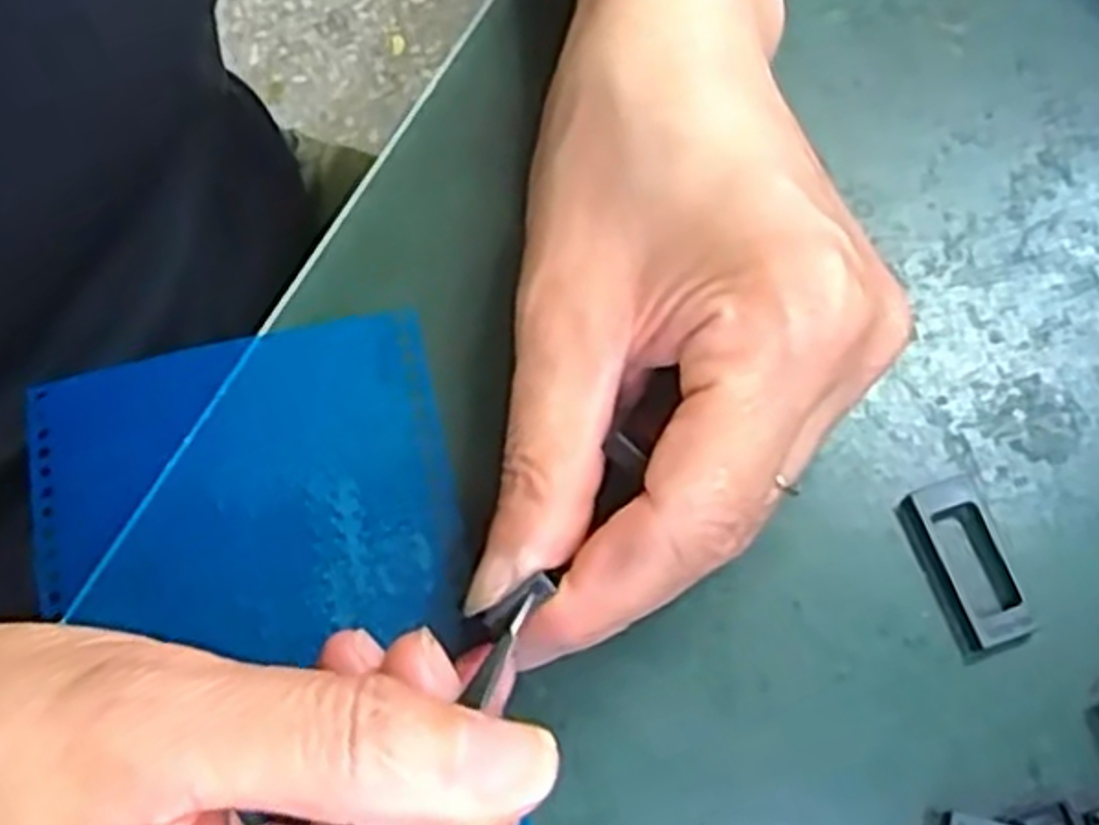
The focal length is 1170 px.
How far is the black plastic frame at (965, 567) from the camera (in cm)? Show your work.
Edges: (929, 485), (998, 651)
Actual size ~ 3.8 cm
Size in the image = sqrt((998 - 929)**2 + (651 - 485)**2) = 180 px
Distance = focal length * actual size / size in the image = 1170 * 3.8 / 180 = 24.7 cm
